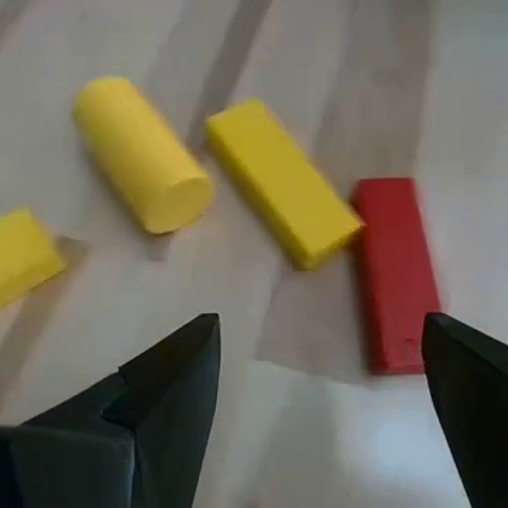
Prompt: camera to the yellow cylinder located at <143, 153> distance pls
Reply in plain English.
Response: 0.166 metres, roughly.

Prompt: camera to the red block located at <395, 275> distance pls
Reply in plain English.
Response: 0.166 metres, roughly.

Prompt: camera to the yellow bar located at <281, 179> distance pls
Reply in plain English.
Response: 0.180 metres, roughly.

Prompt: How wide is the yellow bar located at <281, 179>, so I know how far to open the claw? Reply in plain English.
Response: My estimate is 0.030 metres.

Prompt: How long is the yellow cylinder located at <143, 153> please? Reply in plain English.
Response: Roughly 0.066 metres at its longest.

